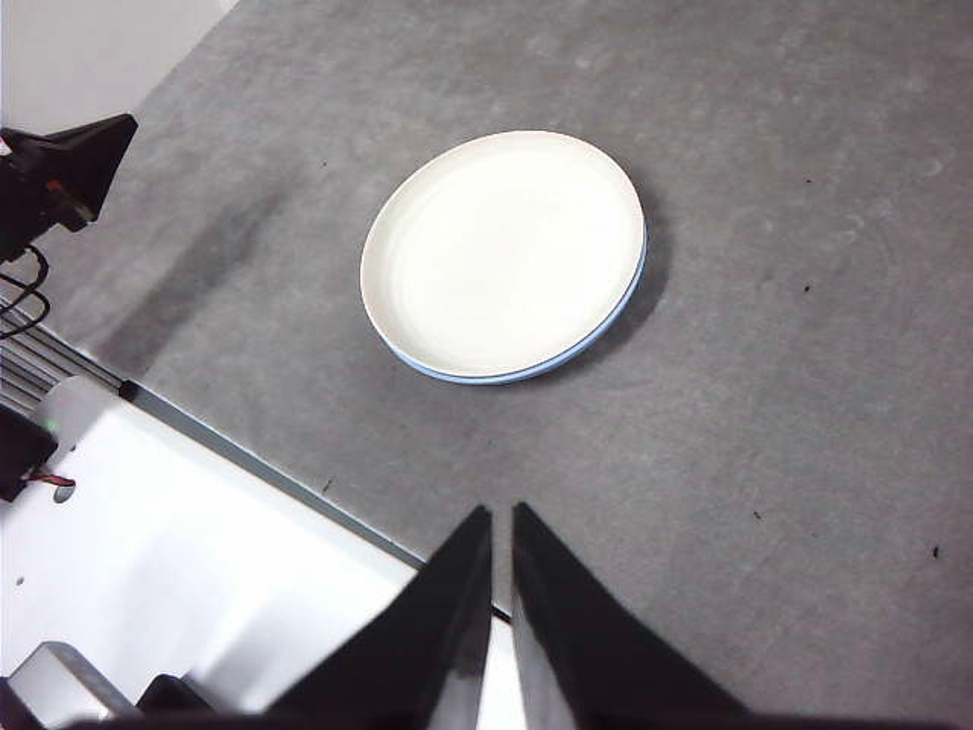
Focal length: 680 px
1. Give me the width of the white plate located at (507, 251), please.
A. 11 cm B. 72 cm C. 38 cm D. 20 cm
D. 20 cm
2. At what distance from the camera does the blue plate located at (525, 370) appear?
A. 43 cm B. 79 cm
A. 43 cm
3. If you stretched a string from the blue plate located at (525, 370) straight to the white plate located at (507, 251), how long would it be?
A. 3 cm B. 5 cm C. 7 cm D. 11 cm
D. 11 cm
